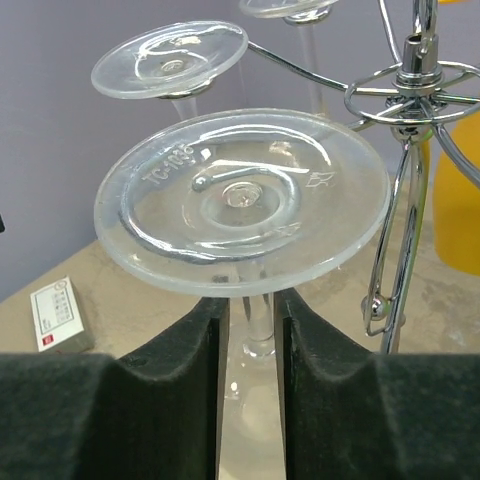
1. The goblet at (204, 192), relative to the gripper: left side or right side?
Left.
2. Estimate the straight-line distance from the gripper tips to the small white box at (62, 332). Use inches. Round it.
Approx. 16 inches.
